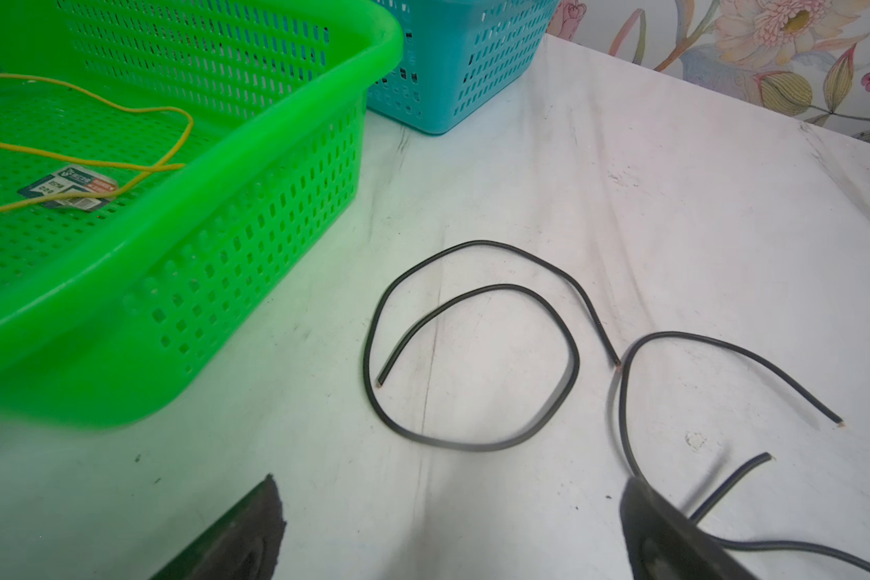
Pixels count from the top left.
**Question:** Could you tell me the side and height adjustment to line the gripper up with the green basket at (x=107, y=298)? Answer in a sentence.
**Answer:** Aiming the tool tip at the green basket at (x=107, y=298) without moving forward requires 3.3 inches to the left and 2.0 inches up.

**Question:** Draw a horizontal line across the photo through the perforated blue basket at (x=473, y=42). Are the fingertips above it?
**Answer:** No.

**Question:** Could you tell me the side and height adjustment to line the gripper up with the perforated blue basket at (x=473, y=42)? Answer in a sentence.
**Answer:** Aiming the tool tip at the perforated blue basket at (x=473, y=42) without moving forward requires 0.6 inches to the right and 5.1 inches up.

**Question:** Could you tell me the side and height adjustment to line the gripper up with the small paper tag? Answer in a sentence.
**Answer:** Aiming the tool tip at the small paper tag without moving forward requires 9.7 inches to the left and 2.1 inches up.

